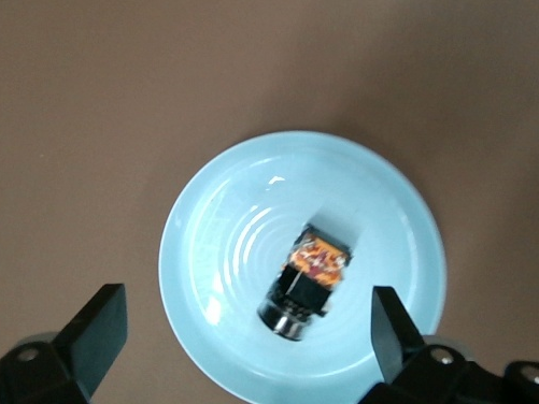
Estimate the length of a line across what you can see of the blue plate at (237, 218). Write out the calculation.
Real span ≈ 18.8 cm
Edge pixels: (194, 361), (401, 174)
Apparent span = √((401 - 194)² + (361 - 174)²) = 279 px
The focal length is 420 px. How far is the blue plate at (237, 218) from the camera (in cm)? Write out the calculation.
Distance = focal length · real span / apparent span = 420 · 18.8 / 279 = 28.3 cm
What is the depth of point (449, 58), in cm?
27.2
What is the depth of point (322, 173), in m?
0.28
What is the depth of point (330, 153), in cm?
27.5
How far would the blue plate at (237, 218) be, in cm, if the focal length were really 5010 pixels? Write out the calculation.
Distance = focal length · real span / apparent span = 5010 · 18.8 / 279 = 337.6 cm
